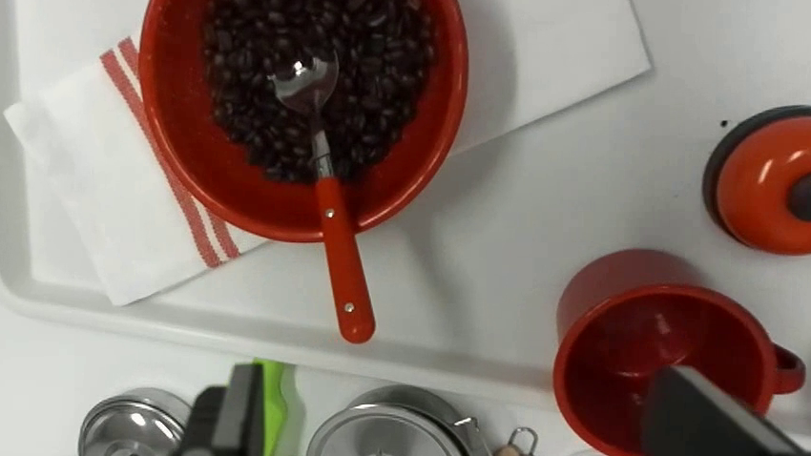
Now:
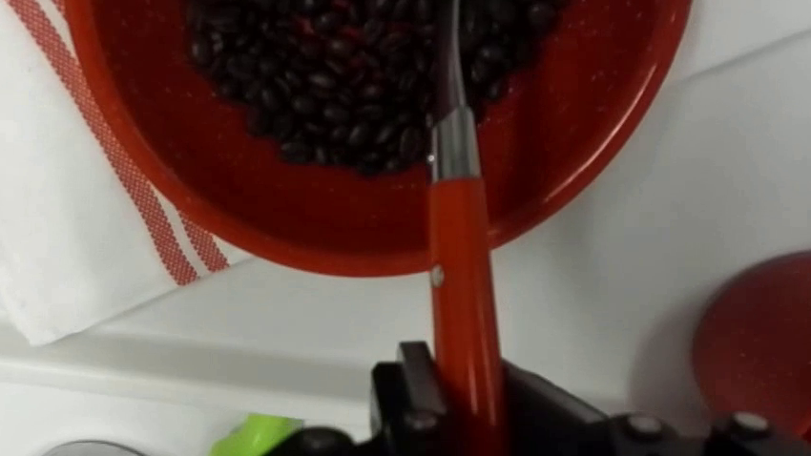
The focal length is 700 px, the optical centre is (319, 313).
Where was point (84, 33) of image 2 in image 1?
[150, 99]
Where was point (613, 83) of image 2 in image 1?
[438, 126]
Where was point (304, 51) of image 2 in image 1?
[282, 114]
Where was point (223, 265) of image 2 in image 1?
[236, 254]
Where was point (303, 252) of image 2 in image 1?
[268, 227]
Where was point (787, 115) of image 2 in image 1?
[591, 155]
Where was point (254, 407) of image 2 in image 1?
[253, 354]
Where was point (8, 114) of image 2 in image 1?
[112, 153]
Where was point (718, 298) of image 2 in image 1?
[567, 282]
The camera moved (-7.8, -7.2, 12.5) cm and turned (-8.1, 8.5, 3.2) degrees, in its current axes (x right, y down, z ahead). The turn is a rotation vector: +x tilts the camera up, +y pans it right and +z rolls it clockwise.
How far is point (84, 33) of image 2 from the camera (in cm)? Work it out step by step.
In image 1: (150, 99)
Lens distortion: small
With the camera's turn undone = (150, 99) rotated by (8.1, -8.5, -3.2) degrees = (5, -15)
Parallax in x = 5 - 84 = -79 px
Pixels from centre = 5 - 319 = -314 px
Depth = (focal length * move right - pixels from centre * move ahead) / parallax = (700 * (-7.8) - (-314) * 12.5) / (-79) = (-5460 - (-3925)) / (-79) = -1535 / (-79) = 19.4 cm
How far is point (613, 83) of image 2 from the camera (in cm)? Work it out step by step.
In image 1: (438, 126)
Lens distortion: small
With the camera's turn undone = (438, 126) rotated by (8.1, -8.5, -3.2) degrees = (322, 14)
Parallax in x = 322 - 613 = -291 px
Pixels from centre = 322 - 319 = 3 px
Depth = (focal length * move right - pixels from centre * move ahead) / parallax = (700 * (-7.8) - 3 * 12.5) / (-291) = (-5460 - 37.5) / (-291) = -5497.5 / (-291) = 18.9 cm
